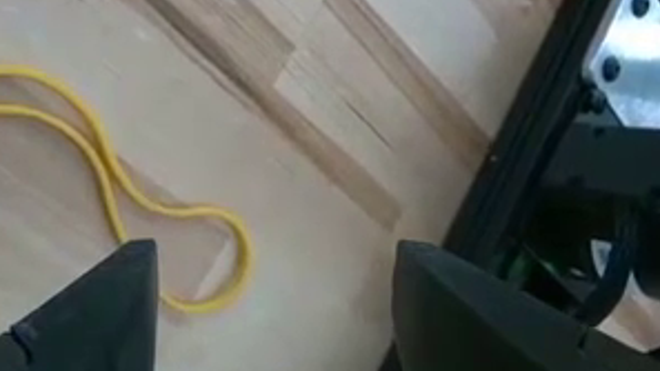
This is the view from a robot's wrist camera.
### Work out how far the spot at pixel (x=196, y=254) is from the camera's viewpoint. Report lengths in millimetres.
205 millimetres.

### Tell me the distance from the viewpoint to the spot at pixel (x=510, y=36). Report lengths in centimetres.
28.5 centimetres.

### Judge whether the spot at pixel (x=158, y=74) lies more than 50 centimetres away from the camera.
Nope.

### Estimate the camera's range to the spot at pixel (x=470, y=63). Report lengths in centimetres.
27.2 centimetres.

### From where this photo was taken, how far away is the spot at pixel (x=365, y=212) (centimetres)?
24.7 centimetres.

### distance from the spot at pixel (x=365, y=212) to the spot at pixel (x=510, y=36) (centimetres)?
9.4 centimetres.

